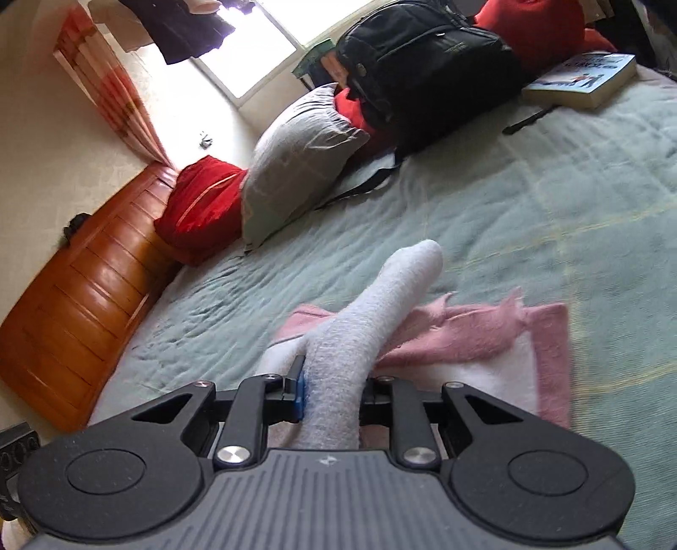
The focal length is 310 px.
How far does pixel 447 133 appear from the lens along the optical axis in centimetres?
54.2

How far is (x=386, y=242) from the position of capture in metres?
0.419

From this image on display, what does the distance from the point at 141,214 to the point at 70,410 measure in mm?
1036

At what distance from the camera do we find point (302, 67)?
5.286 ft

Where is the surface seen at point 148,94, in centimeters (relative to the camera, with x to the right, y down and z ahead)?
(-128.5, -140.2, 165.9)

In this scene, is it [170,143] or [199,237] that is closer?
[199,237]

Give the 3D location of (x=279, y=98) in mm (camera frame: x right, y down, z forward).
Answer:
(-403, -1597, 2258)

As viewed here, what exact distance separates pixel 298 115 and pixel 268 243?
41.4cm

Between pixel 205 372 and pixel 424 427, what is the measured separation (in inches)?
19.92

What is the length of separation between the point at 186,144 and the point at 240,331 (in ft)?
6.340

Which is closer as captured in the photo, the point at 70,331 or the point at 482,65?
the point at 482,65

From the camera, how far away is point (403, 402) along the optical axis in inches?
3.22

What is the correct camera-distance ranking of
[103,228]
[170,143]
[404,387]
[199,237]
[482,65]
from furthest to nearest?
[170,143]
[103,228]
[199,237]
[482,65]
[404,387]

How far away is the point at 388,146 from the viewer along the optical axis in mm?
669

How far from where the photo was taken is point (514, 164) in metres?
0.341

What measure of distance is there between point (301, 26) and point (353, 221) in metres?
2.341

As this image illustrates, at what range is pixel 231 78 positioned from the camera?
223.1 centimetres

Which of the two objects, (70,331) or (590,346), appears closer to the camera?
(590,346)

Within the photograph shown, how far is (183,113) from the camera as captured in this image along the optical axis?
1.913 metres

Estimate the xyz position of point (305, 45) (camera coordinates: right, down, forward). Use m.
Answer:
(-0.176, -1.916, 1.913)

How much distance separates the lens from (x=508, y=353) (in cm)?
17.5

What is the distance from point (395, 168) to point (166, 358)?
2.210 feet

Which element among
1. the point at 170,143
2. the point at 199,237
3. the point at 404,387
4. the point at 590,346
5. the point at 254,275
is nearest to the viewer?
the point at 404,387
